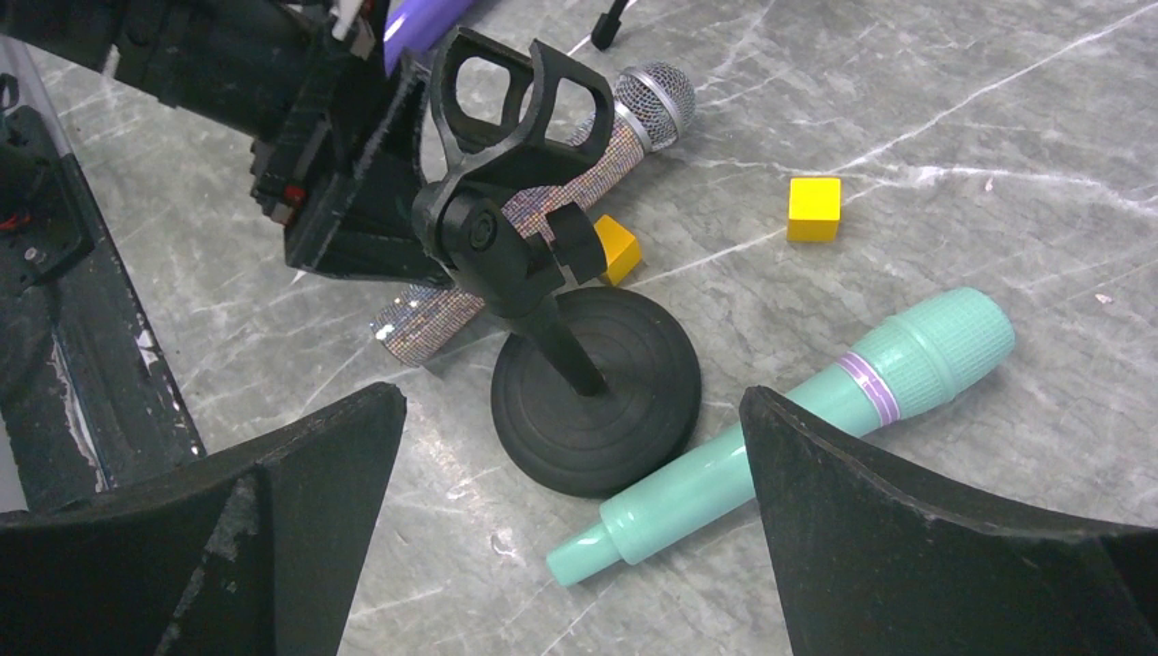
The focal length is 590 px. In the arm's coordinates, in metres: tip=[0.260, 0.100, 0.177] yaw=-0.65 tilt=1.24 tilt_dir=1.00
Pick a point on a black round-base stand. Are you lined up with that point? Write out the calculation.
Black round-base stand: pixel (585, 443)
Where the gripper would land if it went straight down: (650, 471)
Offset right in the picture ≈ -0.034 m
Offset up in the picture ≈ 0.015 m
Picture right, in the arm's axes = (cos(yaw), sin(yaw)) = (cos(-0.65), sin(-0.65)) = (0.796, -0.605)
Picture up, in the arm's axes = (-sin(yaw), cos(yaw)) = (0.605, 0.796)
Move = offset right × picture right + offset up × picture up = -0.034 × (0.796, -0.605) + 0.015 × (0.605, 0.796) = (-0.018, 0.033) m
Goal = tip + move = (0.260, 0.100) + (-0.018, 0.033) = (0.242, 0.133) m
Length of the move = √((-0.018)² + 0.033²) = 0.038 m
Lined up (within 0.02 m)? 0.038 ≥ 0.02, so no
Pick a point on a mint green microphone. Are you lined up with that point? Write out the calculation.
Mint green microphone: pixel (926, 354)
Where the gripper would land if it went straight down: (650, 471)
Offset right in the picture ≈ 0.124 m
Offset up in the picture ≈ 0.043 m
Picture right, in the arm's axes = (cos(yaw), sin(yaw)) = (cos(-0.65), sin(-0.65)) = (0.796, -0.605)
Picture up, in the arm's axes = (-sin(yaw), cos(yaw)) = (0.605, 0.796)
Move = offset right × picture right + offset up × picture up = 0.124 × (0.796, -0.605) + 0.043 × (0.605, 0.796) = (0.125, -0.041) m
Goal = tip + move = (0.260, 0.100) + (0.125, -0.041) = (0.385, 0.059) m
Length of the move = √(0.125² + (-0.041)²) = 0.132 m
Lined up (within 0.02 m)? 0.132 ≥ 0.02, so no
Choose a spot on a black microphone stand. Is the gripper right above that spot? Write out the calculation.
Black microphone stand: pixel (597, 369)
Where the gripper would land if it went straight down: (650, 471)
Offset right in the picture ≈ -0.024 m
Offset up in the picture ≈ 0.050 m
Picture right, in the arm's axes = (cos(yaw), sin(yaw)) = (cos(-0.65), sin(-0.65)) = (0.796, -0.605)
Picture up, in the arm's axes = (-sin(yaw), cos(yaw)) = (0.605, 0.796)
Move = offset right × picture right + offset up × picture up = -0.024 × (0.796, -0.605) + 0.050 × (0.605, 0.796) = (0.011, 0.054) m
Goal = tip + move = (0.260, 0.100) + (0.011, 0.054) = (0.271, 0.154) m
Length of the move = √(0.011² + 0.054²) = 0.055 m
Lined up (within 0.02 m)? 0.055 ≥ 0.02, so no
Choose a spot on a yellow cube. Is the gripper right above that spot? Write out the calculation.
Yellow cube: pixel (814, 192)
Where the gripper would land if it went straight down: (650, 471)
Offset right in the picture ≈ 0.092 m
Offset up in the picture ≈ 0.139 m
Picture right, in the arm's axes = (cos(yaw), sin(yaw)) = (cos(-0.65), sin(-0.65)) = (0.796, -0.605)
Picture up, in the arm's axes = (-sin(yaw), cos(yaw)) = (0.605, 0.796)
Move = offset right × picture right + offset up × picture up = 0.092 × (0.796, -0.605) + 0.139 × (0.605, 0.796) = (0.157, 0.055) m
Goal = tip + move = (0.260, 0.100) + (0.157, 0.055) = (0.417, 0.155) m
Length of the move = √(0.157² + 0.055²) = 0.166 m
Lined up (within 0.02 m)? 0.166 ≥ 0.02, so no
